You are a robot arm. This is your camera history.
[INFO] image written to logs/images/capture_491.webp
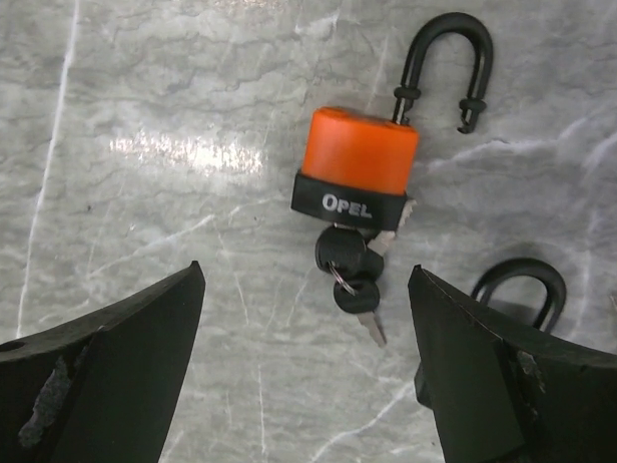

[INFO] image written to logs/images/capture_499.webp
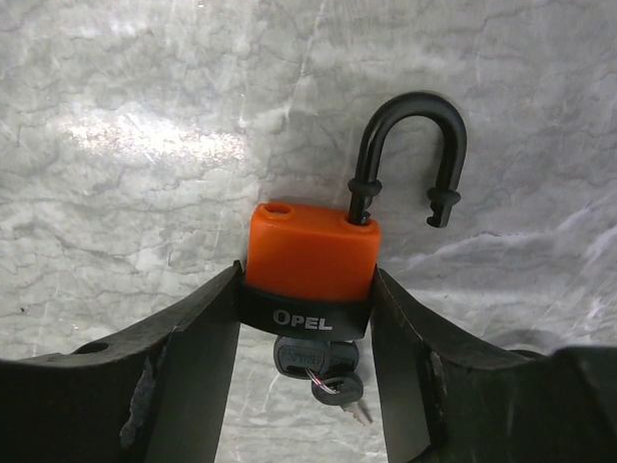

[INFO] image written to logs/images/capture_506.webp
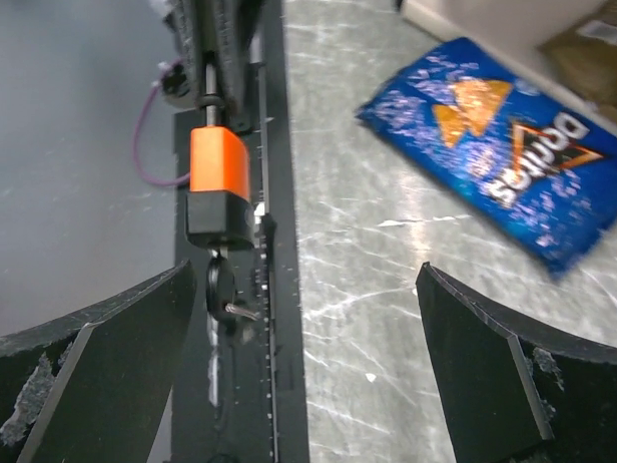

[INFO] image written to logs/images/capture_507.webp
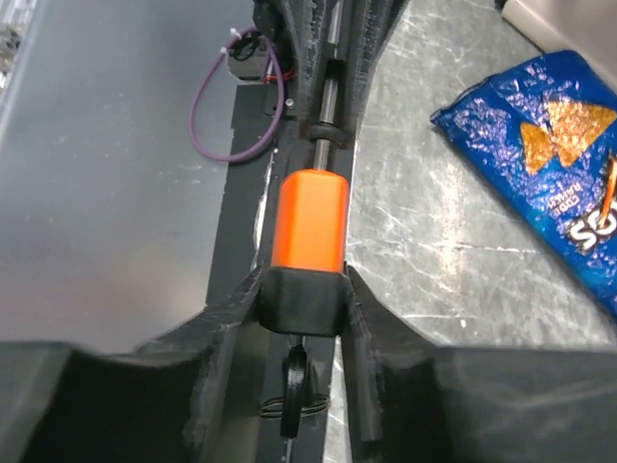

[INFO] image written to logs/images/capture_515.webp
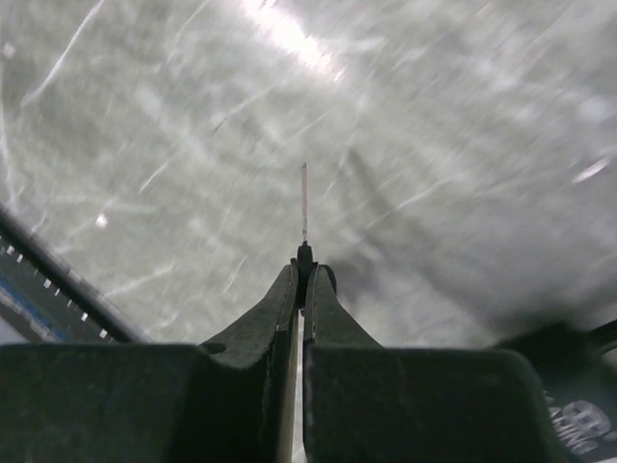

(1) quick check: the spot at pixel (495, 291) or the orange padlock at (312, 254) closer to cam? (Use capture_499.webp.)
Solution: The orange padlock at (312, 254)
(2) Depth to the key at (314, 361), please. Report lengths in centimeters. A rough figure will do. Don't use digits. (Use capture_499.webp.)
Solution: Sixteen centimetres
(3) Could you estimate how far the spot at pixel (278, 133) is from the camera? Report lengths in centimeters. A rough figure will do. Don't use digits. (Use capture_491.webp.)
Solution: Seventeen centimetres
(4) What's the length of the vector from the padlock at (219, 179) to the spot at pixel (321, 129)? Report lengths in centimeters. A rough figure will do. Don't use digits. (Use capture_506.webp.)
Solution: Forty-one centimetres
